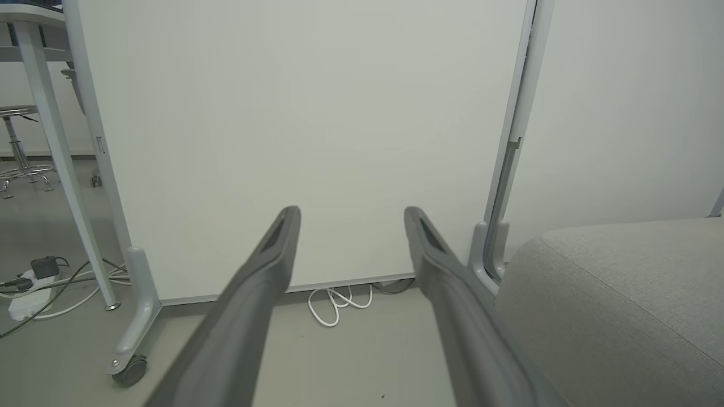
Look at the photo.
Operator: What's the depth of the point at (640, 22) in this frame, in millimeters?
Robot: 730
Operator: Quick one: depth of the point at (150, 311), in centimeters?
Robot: 69.4
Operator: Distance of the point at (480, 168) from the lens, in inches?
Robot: 31.5
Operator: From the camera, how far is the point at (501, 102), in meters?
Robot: 0.740
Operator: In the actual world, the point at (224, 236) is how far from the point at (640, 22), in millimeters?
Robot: 1281
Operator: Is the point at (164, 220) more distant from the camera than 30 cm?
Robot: yes
